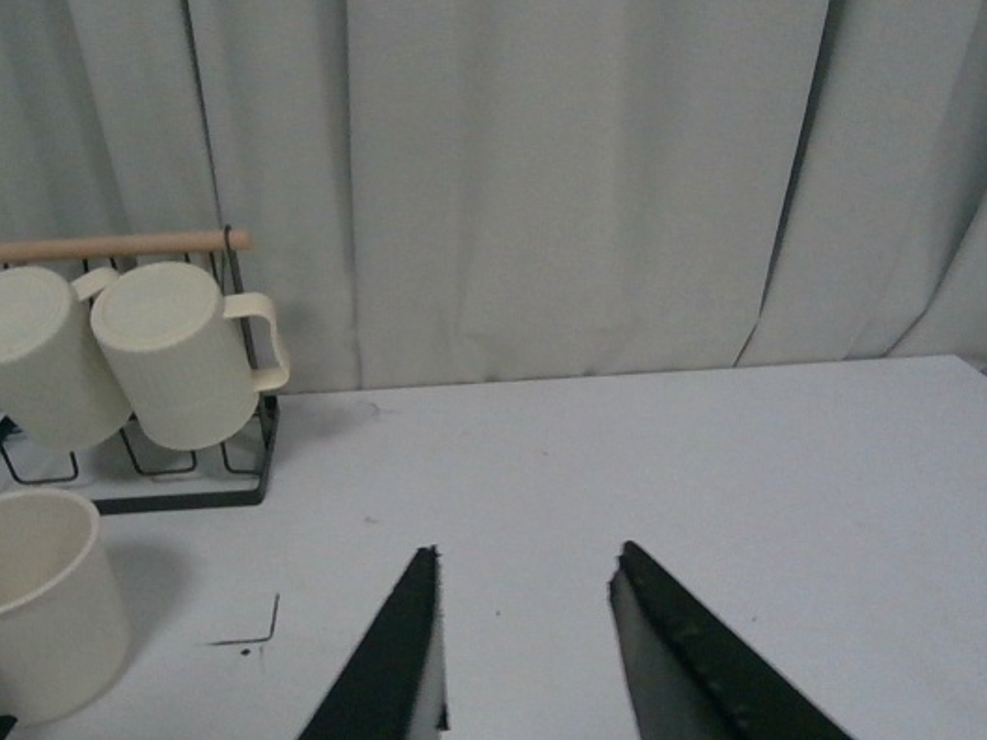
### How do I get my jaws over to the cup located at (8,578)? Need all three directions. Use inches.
9.6 inches left, 8.7 inches down, 8.8 inches forward.

